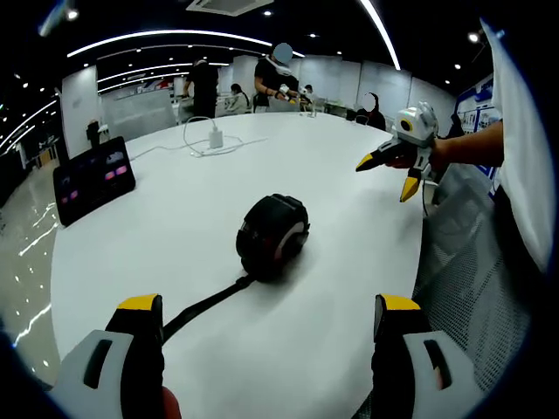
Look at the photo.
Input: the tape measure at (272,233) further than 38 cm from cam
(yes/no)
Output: No
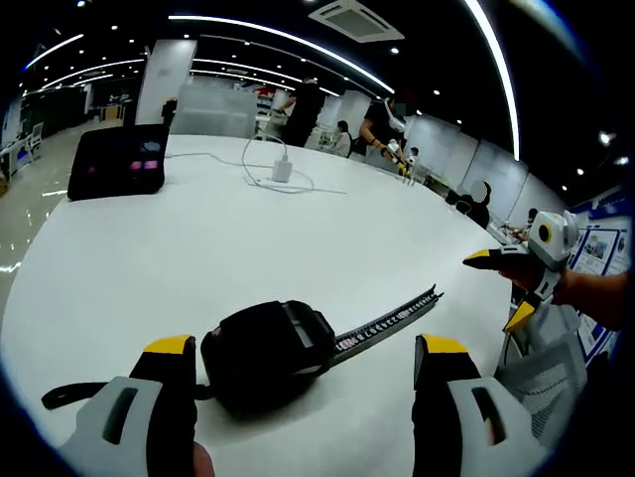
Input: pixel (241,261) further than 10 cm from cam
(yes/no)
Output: Yes
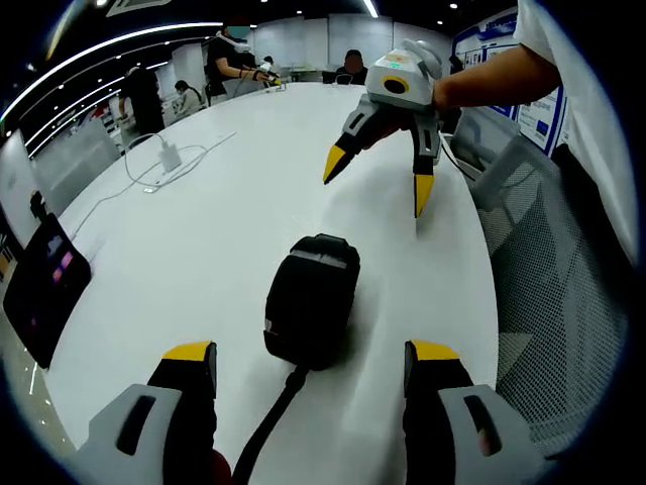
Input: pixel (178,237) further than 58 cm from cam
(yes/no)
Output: No
